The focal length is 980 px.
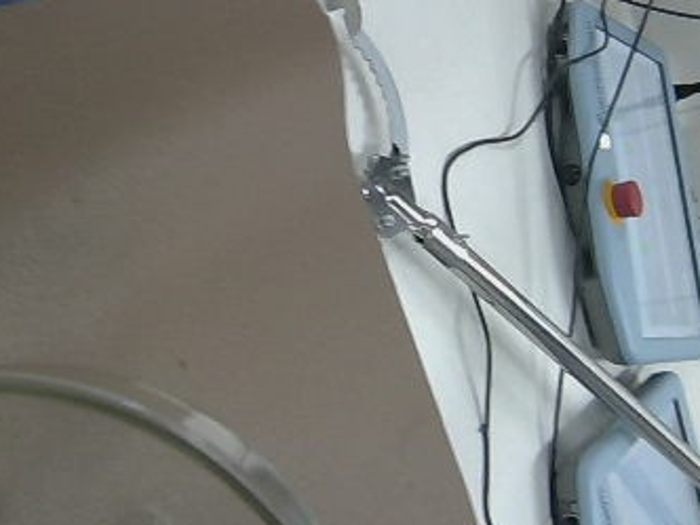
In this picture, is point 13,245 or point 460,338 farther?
point 460,338

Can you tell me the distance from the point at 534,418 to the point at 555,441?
0.034m

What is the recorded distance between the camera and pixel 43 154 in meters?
0.280

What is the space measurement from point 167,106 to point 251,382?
100 millimetres

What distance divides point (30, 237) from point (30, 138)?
2.9 cm

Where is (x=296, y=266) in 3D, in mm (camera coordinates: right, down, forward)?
(-21, 2, 376)

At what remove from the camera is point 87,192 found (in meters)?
0.292

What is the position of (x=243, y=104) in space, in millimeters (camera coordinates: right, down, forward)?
(-40, -59, 361)

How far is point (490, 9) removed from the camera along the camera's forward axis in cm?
74.8

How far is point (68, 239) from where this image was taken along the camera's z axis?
28.5cm

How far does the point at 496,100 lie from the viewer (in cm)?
74.1

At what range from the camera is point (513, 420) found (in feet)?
2.239

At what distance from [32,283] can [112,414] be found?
0.144 ft

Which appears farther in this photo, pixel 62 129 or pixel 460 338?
pixel 460 338

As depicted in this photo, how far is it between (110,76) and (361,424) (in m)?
0.174

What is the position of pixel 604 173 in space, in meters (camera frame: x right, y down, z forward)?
(0.203, -0.072, 0.796)

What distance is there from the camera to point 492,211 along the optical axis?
712 mm

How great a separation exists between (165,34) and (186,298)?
91 millimetres

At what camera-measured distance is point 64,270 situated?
0.282 metres

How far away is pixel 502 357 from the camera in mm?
681

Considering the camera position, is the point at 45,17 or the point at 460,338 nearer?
the point at 45,17
